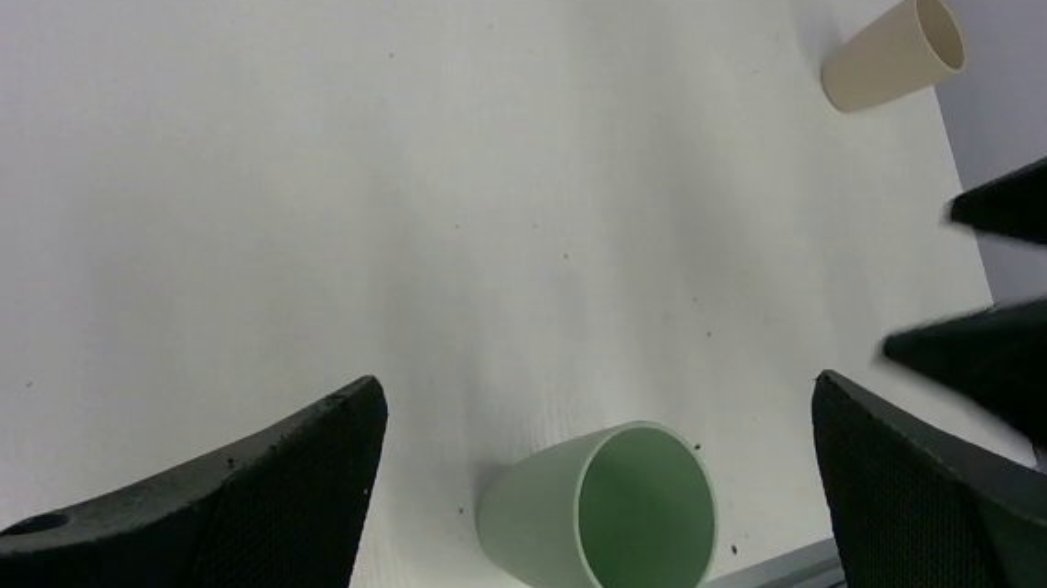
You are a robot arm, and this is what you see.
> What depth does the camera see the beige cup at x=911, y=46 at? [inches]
about 23.3 inches
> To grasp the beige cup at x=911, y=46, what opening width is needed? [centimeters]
about 7.0 centimeters
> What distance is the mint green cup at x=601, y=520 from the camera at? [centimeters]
about 36.3 centimeters
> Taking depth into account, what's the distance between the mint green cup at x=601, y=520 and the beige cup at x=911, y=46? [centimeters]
about 47.1 centimeters
